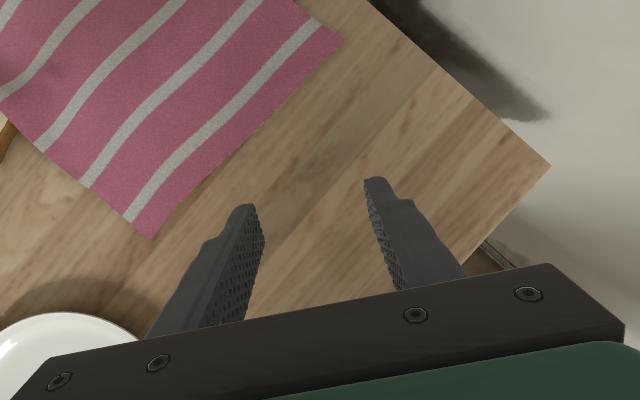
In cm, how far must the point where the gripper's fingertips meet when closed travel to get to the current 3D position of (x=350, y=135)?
14.6

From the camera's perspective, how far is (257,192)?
1.045 feet

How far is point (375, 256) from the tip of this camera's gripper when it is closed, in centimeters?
15.1

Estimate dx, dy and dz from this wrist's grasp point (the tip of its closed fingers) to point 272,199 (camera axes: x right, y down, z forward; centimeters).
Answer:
(-3.9, -0.7, 13.3)

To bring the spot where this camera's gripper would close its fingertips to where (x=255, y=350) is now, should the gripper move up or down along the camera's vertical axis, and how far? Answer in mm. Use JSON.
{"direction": "down", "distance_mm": 22}

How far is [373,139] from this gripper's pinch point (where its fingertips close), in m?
0.150

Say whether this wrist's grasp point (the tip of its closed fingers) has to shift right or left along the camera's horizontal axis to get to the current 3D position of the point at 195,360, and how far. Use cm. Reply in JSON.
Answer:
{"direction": "left", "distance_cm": 2.0}

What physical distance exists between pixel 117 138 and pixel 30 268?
14.6 cm

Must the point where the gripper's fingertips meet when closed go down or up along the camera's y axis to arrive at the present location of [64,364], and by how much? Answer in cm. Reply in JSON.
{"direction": "down", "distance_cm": 2.9}

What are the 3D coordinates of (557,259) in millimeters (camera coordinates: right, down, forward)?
(488, 122, 729)

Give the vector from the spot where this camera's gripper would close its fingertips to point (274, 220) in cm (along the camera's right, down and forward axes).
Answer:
(-3.7, 1.2, 13.4)

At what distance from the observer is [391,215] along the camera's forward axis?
0.433ft

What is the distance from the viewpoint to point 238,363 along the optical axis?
6.5cm

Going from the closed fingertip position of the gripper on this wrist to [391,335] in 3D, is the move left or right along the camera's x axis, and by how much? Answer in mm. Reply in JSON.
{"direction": "right", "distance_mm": 16}

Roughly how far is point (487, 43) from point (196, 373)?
357 mm

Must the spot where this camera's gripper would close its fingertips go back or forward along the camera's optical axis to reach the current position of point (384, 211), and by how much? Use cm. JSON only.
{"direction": "back", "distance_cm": 4.8}

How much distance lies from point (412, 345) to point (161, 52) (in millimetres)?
334

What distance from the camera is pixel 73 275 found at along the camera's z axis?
1.069 feet

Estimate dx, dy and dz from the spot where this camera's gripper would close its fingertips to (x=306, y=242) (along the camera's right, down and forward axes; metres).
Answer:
(-0.008, 0.032, 0.134)

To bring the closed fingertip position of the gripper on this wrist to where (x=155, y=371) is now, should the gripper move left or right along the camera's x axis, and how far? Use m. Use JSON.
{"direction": "left", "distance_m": 0.027}
